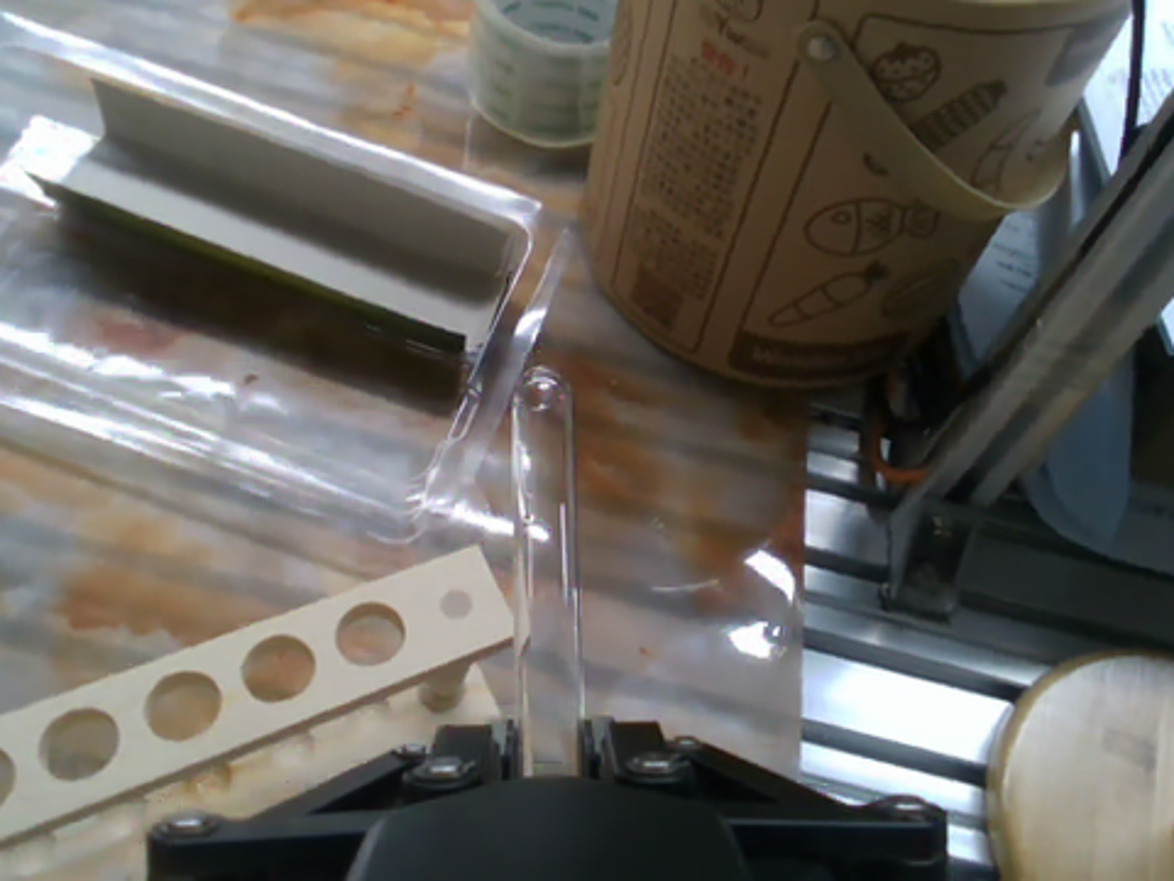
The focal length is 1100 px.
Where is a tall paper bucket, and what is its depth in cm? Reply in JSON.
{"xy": [832, 170], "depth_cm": 41.9}
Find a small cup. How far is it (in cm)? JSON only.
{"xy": [541, 59], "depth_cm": 56.9}
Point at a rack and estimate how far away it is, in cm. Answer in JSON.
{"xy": [147, 720], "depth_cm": 32.5}
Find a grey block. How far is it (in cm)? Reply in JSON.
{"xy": [282, 219], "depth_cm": 54.0}
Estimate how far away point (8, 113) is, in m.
0.56
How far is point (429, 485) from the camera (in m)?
0.48
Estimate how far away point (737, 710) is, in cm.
44.4
